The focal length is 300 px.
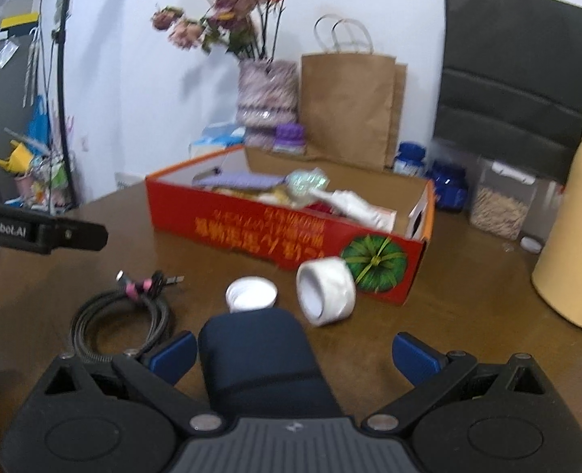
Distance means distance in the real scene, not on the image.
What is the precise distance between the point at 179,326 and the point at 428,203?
0.948 feet

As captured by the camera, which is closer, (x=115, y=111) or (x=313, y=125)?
(x=313, y=125)

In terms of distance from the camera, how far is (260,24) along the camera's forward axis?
0.53m

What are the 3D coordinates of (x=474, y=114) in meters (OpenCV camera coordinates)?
(0.283, -0.197, 0.378)

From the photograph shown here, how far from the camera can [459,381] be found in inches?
2.60

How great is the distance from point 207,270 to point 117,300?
97mm

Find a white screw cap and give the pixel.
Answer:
(251, 294)

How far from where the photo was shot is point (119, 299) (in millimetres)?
227

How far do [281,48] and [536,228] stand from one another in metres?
0.68

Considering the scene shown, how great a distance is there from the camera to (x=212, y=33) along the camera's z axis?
0.53 meters

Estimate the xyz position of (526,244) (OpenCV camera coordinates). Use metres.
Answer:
(0.400, 0.004, 0.396)

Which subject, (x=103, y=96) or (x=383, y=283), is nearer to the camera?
(x=383, y=283)

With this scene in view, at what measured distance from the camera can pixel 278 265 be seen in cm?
30.4

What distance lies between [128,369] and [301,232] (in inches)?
8.44

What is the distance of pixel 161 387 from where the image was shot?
6.4 centimetres

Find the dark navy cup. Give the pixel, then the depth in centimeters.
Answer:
(260, 360), 17.0 centimeters

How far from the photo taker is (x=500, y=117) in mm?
354

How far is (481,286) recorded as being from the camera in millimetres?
297

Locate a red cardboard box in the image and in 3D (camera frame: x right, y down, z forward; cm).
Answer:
[287,234], at (-0.4, -0.2, 28.1)

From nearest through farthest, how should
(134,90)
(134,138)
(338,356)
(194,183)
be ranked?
1. (338,356)
2. (194,183)
3. (134,90)
4. (134,138)
